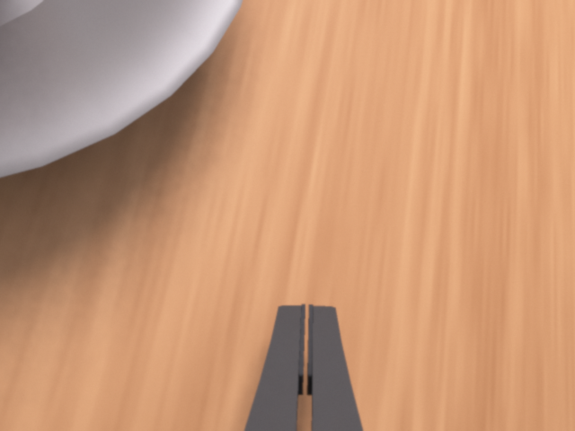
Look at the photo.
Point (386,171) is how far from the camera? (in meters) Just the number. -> 0.168
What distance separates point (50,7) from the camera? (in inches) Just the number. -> 5.6
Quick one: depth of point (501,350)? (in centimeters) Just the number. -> 16.3
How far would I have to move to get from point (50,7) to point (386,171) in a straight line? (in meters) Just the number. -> 0.088
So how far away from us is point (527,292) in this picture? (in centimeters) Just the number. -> 17.2
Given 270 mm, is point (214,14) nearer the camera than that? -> yes
